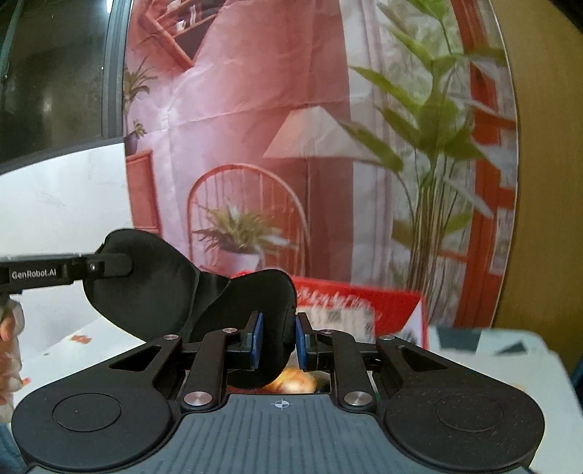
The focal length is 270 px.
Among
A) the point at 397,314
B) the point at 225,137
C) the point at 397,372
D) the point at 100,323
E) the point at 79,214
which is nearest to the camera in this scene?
the point at 397,372

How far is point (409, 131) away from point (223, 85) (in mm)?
519

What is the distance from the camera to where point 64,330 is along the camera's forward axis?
1031 millimetres

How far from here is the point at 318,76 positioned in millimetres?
548

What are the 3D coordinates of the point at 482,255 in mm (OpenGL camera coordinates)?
(481, -4, -502)

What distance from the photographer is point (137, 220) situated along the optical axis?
1.00m

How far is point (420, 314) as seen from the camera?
0.33 m

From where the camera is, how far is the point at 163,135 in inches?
31.99

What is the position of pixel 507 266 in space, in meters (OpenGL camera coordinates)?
(0.547, -0.031, -0.473)

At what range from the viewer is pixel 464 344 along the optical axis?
16.48 inches

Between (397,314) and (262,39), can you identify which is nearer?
(397,314)

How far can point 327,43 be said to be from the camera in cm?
50.5

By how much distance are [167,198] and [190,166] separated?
0.16 m

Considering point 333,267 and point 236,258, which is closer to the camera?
point 333,267

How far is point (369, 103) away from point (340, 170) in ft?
0.59

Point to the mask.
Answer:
(233,303)

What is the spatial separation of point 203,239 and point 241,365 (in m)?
0.82

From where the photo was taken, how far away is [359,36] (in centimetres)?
46.6
